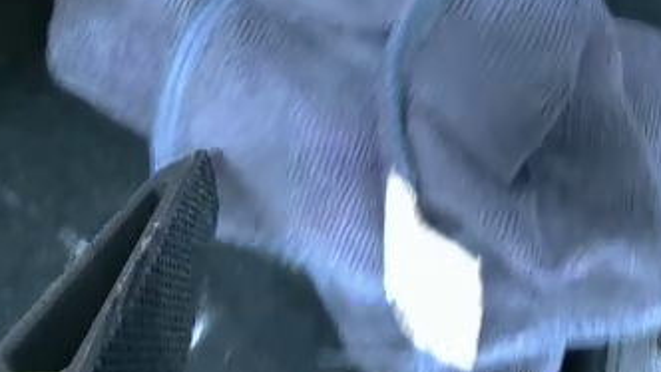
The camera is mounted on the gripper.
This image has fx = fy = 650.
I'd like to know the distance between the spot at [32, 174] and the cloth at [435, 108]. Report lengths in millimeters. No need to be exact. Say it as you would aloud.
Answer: one hundred one millimetres
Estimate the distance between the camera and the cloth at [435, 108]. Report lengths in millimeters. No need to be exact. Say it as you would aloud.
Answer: one hundred twenty-three millimetres
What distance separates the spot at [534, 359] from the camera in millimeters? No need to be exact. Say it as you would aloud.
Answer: one hundred fifty-nine millimetres
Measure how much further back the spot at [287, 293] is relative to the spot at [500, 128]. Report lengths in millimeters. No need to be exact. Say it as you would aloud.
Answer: fifty-two millimetres
